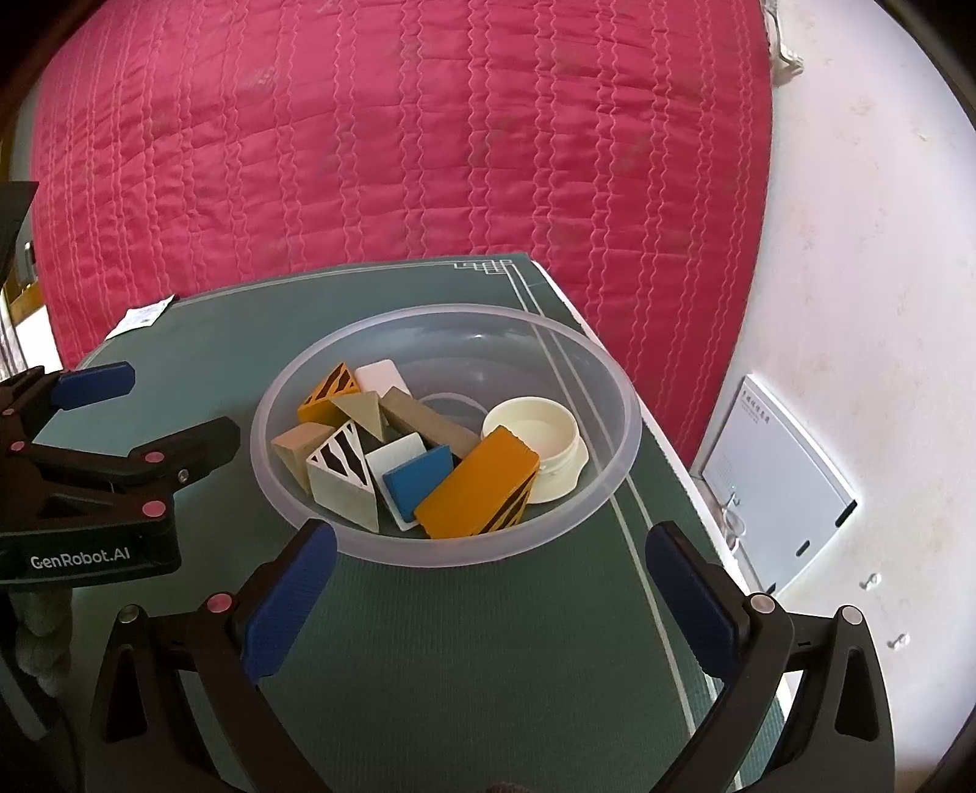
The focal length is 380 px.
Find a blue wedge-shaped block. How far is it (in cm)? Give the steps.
Position in the image: (412, 480)
Edge pixels: (392, 499), (452, 469)
Size in the image = sqrt((452 - 392)^2 + (499 - 469)^2) = 67 px
Physical size: about 3.1 cm
Distance from the camera = focal length * physical size / size in the image = 380 * 3.1 / 67 = 17.6 cm
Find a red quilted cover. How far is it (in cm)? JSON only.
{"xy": [557, 147], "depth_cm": 46.3}
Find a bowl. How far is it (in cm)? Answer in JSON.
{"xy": [462, 359], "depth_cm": 28.8}
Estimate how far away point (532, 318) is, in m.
0.28
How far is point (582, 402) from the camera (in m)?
0.26
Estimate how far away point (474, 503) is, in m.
0.16
